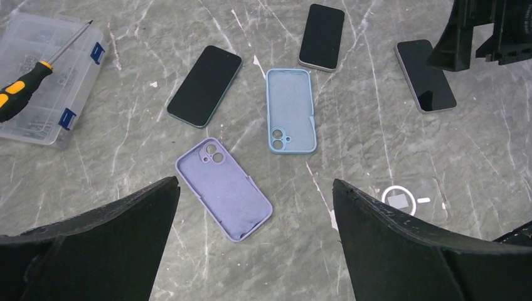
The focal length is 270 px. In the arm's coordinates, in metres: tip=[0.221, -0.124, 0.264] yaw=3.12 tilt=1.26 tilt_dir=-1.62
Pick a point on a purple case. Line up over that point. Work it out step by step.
Purple case: pixel (237, 205)
Where the gripper would land: (246, 227)
Error right in the image ~ -0.014 m
Error up in the image ~ 0.032 m
Image right, in the arm's axes = (cos(yaw), sin(yaw)) = (cos(3.12), sin(3.12)) = (-1.000, 0.022)
Image up, in the arm's axes = (-sin(yaw), cos(yaw)) = (-0.022, -1.000)
Move = error right * image right + error up * image up = -0.014 * (-1.000, 0.022) + 0.032 * (-0.022, -1.000) = (0.013, -0.032) m
Target = tip + move = (0.221, -0.124) + (0.013, -0.032) = (0.234, -0.156) m
Distance to move = sqrt(0.013**2 + (-0.032)**2) = 0.035 m
Lined up before moving (within 0.02 m)? 0.035 >= 0.02, so no
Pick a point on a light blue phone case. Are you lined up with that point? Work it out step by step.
Light blue phone case: pixel (288, 87)
Where the gripper would land: (246, 227)
Error right in the image ~ 0.064 m
Error up in the image ~ 0.232 m
Image right, in the arm's axes = (cos(yaw), sin(yaw)) = (cos(3.12), sin(3.12)) = (-1.000, 0.022)
Image up, in the arm's axes = (-sin(yaw), cos(yaw)) = (-0.022, -1.000)
Move = error right * image right + error up * image up = 0.064 * (-1.000, 0.022) + 0.232 * (-0.022, -1.000) = (-0.069, -0.231) m
Target = tip + move = (0.221, -0.124) + (-0.069, -0.231) = (0.152, -0.355) m
Distance to move = sqrt((-0.069)**2 + (-0.231)**2) = 0.241 m
Lined up (within 0.02 m)? 0.241 >= 0.02, so no
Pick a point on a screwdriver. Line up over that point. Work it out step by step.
Screwdriver: pixel (15, 94)
Where the gripper would land: (246, 227)
Error right in the image ~ -0.312 m
Error up in the image ~ 0.158 m
Image right, in the arm's axes = (cos(yaw), sin(yaw)) = (cos(3.12), sin(3.12)) = (-1.000, 0.022)
Image up, in the arm's axes = (-sin(yaw), cos(yaw)) = (-0.022, -1.000)
Move = error right * image right + error up * image up = -0.312 * (-1.000, 0.022) + 0.158 * (-0.022, -1.000) = (0.309, -0.165) m
Target = tip + move = (0.221, -0.124) + (0.309, -0.165) = (0.530, -0.289) m
Distance to move = sqrt(0.309**2 + (-0.165)**2) = 0.350 m
Lined up before moving (within 0.02 m)? 0.350 >= 0.02, so no
